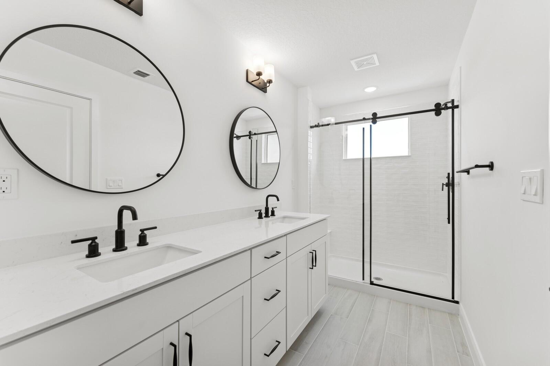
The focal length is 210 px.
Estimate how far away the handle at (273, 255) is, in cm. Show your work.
Edge pixels: (265, 258), (280, 251)
Actual span ≈ 10.1 cm
Apparent span = √((280 − 265)² + (258 − 251)²) = 17 px
Distance from the camera = focal length × actual span ÷ apparent span = 210 × 10.1 ÷ 17 = 124.8 cm
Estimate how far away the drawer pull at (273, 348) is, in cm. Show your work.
Edge pixels: (279, 341), (265, 356)
Actual span ≈ 11.9 cm
Apparent span = √((279 − 265)² + (356 − 341)²) = 21 px
Distance from the camera = focal length × actual span ÷ apparent span = 210 × 11.9 ÷ 21 = 119.0 cm
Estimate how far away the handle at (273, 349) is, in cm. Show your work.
Edge pixels: (279, 341), (265, 356)
Actual span ≈ 11.9 cm
Apparent span = √((279 − 265)² + (356 − 341)²) = 21 px
Distance from the camera = focal length × actual span ÷ apparent span = 210 × 11.9 ÷ 21 = 119.0 cm
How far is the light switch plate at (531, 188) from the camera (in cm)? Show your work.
Edge pixels: (531, 170), (531, 202)
Actual span ≈ 11.8 cm
Apparent span = 202 − 170 = 32 px
Distance from the camera = focal length × actual span ÷ apparent span = 210 × 11.8 ÷ 32 = 77.4 cm
